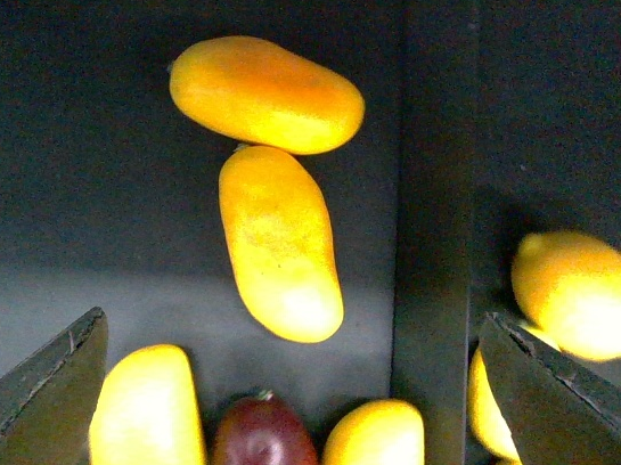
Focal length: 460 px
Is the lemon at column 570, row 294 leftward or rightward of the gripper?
right

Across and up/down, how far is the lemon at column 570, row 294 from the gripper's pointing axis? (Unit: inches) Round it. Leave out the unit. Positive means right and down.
(7, 4)

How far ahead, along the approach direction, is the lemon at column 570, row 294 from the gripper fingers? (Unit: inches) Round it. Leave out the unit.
5

